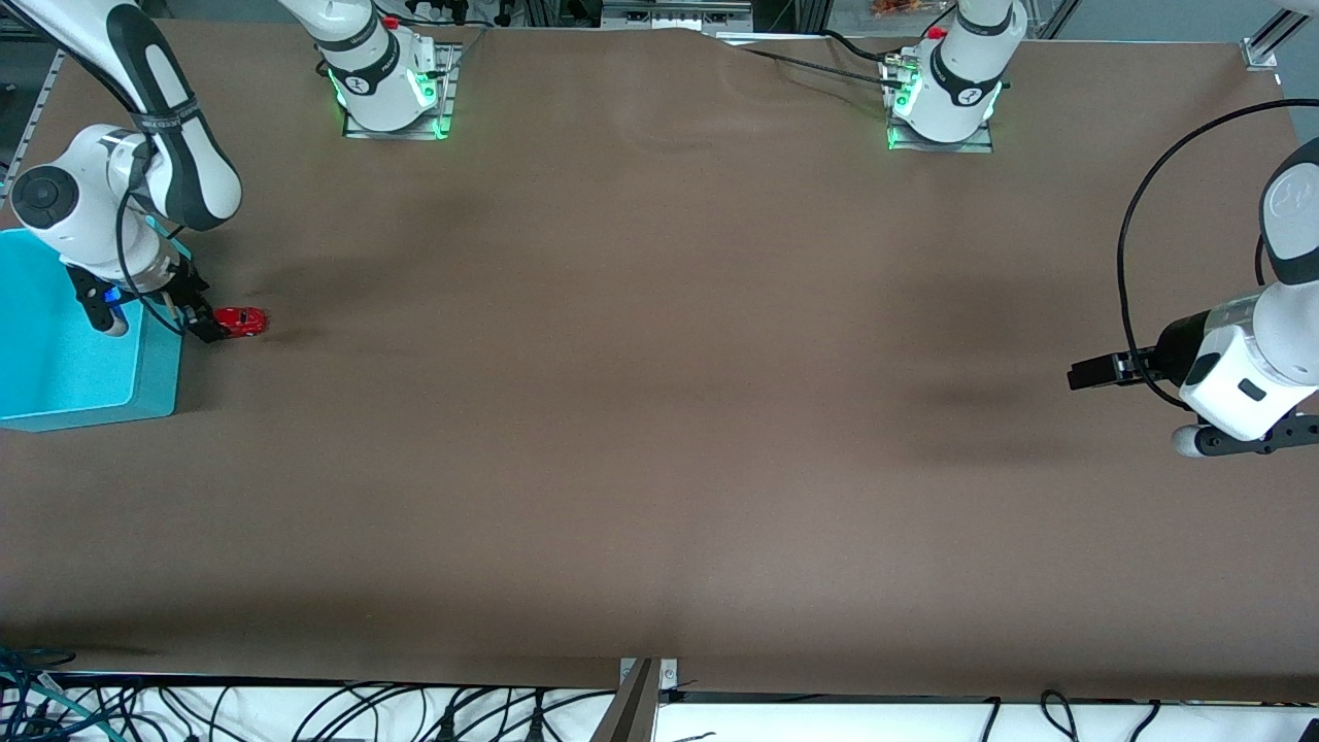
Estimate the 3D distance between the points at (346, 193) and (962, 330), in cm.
110.9
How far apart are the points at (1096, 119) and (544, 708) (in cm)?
140.2
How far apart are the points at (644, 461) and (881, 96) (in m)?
0.828
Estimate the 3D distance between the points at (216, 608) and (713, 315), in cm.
87.9
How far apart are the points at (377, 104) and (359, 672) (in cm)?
93.9
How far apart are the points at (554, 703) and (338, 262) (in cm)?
80.7
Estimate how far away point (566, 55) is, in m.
1.306
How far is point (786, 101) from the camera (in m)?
1.250
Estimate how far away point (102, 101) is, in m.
1.284
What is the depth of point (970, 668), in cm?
96.3
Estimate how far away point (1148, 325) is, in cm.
113.1
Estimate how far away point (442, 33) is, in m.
1.324
